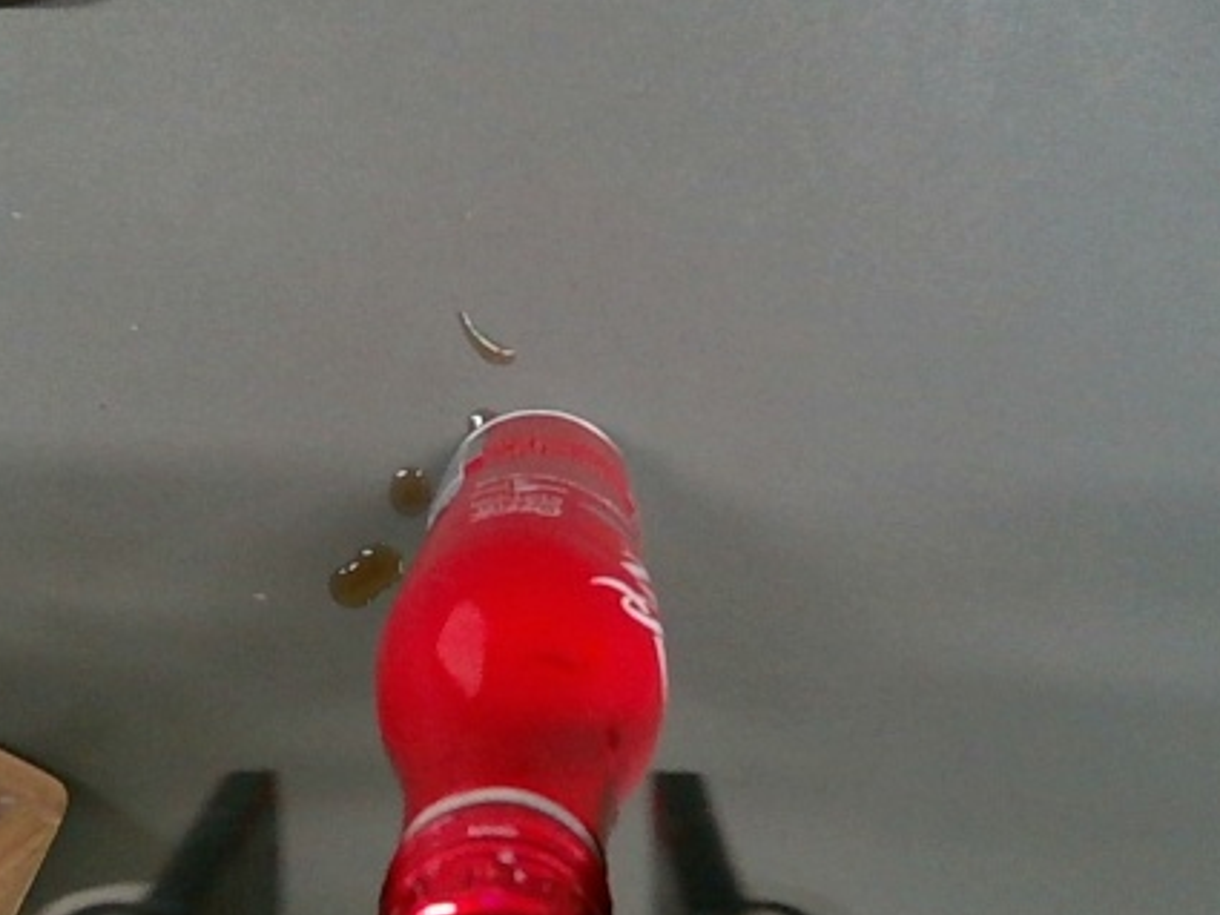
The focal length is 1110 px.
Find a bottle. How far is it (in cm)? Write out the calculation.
Position in the image: (521, 646)
Edge pixels: (388, 748), (652, 751)
Size in pixels = sqrt((652 - 388)^2 + (751 - 748)^2) = 264 px
Actual size ≈ 4.2 cm
Depth = focal length * actual size / size in pixels = 1110 * 4.2 / 264 = 17.7 cm
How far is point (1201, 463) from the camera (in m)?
0.293
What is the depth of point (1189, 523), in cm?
29.8
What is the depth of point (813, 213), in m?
0.278
